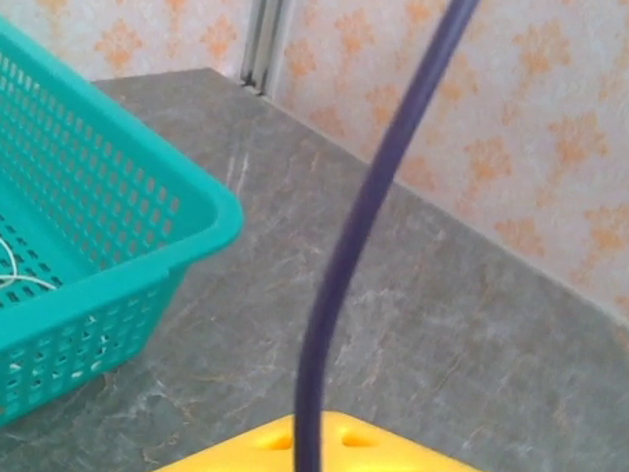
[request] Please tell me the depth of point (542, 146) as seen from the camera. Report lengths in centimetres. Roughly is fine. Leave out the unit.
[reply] 55
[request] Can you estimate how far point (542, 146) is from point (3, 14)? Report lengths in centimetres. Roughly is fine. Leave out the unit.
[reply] 53
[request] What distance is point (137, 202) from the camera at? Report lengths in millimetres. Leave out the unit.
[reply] 304
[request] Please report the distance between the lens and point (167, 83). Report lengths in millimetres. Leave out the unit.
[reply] 623
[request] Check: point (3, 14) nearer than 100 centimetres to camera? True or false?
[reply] true
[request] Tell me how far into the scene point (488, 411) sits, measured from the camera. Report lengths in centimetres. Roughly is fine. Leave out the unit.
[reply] 34
